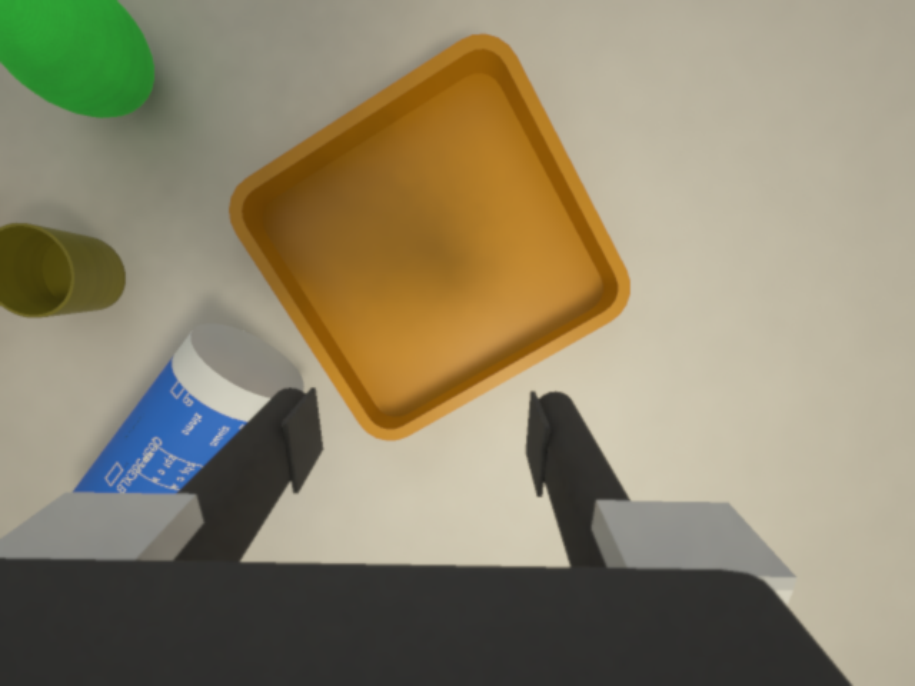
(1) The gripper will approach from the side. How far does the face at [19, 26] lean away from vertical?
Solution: About 69 degrees.
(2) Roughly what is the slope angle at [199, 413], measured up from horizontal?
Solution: About 9 degrees.
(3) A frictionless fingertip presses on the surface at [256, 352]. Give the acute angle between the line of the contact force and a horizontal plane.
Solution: About 0 degrees.
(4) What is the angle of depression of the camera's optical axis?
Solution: About 82 degrees.
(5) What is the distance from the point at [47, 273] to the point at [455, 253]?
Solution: About 22.6 centimeters.
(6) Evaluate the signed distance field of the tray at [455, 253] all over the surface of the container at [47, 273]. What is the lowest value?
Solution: About 7.7 centimeters.
